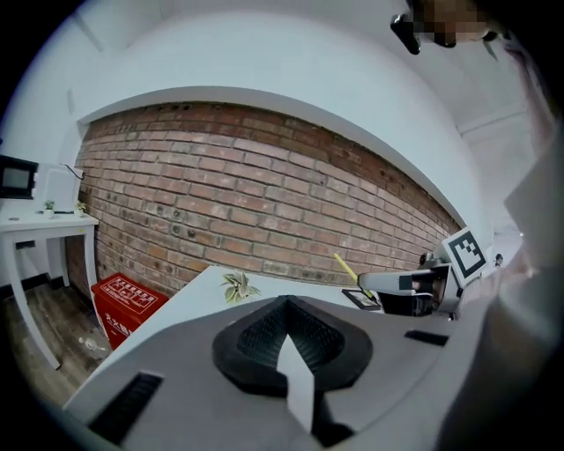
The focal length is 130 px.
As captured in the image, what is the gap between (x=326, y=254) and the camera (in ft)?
1.828

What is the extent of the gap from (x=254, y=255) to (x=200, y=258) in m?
0.223

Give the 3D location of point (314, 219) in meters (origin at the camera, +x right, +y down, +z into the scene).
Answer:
(0.126, -0.030, 0.544)

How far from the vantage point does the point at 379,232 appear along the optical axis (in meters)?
0.599

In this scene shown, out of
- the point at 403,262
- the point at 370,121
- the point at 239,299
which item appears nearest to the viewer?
the point at 239,299

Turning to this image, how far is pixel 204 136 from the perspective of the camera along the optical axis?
1.515ft

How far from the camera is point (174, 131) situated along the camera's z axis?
43.5cm

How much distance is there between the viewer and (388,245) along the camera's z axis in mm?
612

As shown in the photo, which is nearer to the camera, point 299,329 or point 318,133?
point 299,329

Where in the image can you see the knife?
(345,268)

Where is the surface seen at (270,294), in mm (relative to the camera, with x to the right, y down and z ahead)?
(-43, 214, 390)

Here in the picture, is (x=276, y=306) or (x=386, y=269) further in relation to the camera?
(x=386, y=269)

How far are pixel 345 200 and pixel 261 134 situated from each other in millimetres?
473

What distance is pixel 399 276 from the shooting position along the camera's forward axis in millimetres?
133

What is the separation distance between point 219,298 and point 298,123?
0.732 m

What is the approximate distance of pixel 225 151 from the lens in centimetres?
48.0

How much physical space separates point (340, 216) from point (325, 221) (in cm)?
7.8

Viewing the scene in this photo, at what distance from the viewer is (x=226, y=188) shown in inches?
19.23
